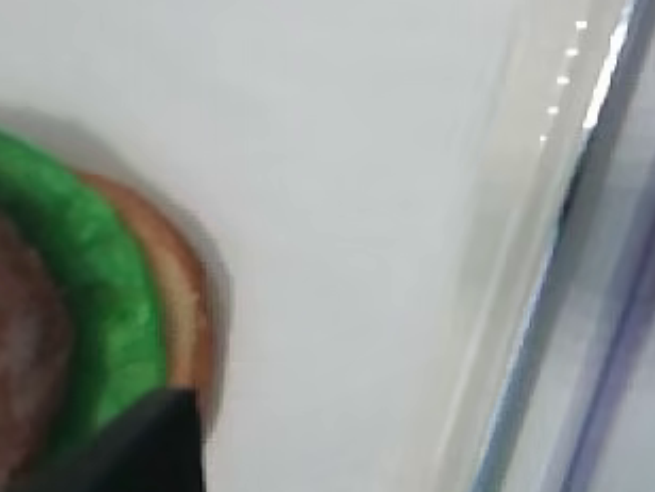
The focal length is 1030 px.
the spot at (175, 141) z distance from camera (inches) ... 11.1
camera-to-spot at (194, 205) distance (inches) ... 11.2
the spot at (432, 26) camera depth (inches) ... 10.2
depth reading for the spot at (400, 361) (inches) ... 11.1
depth of the spot at (600, 275) (inches) ... 10.5
